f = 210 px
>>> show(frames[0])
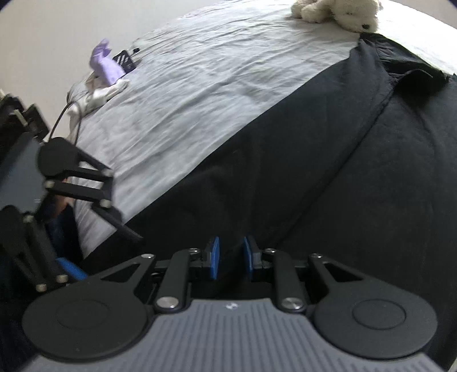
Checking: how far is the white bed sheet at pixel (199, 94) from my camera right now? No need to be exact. Roughly 303mm
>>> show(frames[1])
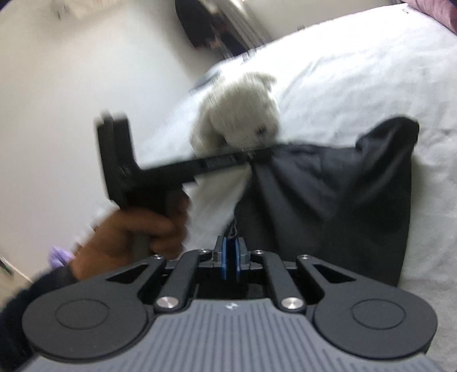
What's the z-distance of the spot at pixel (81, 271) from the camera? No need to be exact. Roughly 188mm
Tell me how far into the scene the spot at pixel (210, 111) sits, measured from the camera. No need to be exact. Roughly 366mm
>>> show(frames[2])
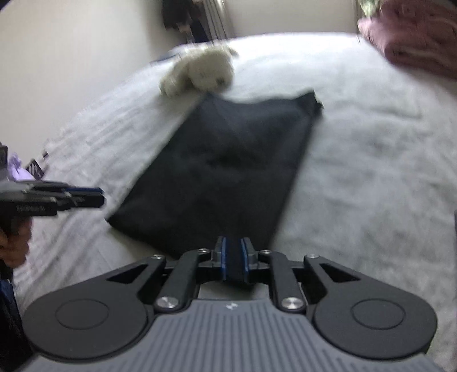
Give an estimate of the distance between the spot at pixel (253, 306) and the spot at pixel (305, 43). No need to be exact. Roughly 1101mm
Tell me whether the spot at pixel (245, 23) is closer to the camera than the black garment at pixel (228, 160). No
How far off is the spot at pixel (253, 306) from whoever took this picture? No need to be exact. Roughly 52mm
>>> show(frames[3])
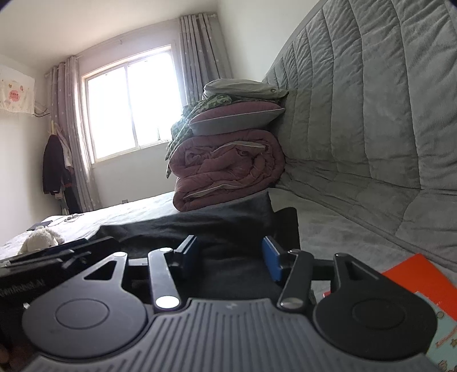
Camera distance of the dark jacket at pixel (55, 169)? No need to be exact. Roughly 1999mm
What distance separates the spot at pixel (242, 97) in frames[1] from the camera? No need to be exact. Roughly 330mm
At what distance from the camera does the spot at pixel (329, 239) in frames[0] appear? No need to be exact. Roughly 148mm
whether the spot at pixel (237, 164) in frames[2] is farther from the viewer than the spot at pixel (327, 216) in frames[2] Yes
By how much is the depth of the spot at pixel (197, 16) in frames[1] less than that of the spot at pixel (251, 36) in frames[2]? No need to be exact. 333mm
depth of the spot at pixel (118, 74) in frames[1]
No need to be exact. Roughly 1522mm
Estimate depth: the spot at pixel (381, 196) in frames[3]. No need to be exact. Roughly 334mm
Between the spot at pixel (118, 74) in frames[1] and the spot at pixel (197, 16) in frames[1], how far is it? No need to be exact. Roughly 1032mm
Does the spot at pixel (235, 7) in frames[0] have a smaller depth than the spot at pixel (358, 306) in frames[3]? No
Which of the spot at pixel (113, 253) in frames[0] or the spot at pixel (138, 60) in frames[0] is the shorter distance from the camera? The spot at pixel (113, 253) in frames[0]
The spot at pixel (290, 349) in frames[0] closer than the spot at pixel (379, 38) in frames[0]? Yes
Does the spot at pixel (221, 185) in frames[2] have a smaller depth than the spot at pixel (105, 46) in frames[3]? Yes
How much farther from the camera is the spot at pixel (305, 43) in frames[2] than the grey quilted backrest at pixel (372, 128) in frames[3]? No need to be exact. 440mm
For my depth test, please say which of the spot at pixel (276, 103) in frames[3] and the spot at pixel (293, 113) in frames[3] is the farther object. The spot at pixel (276, 103) in frames[3]
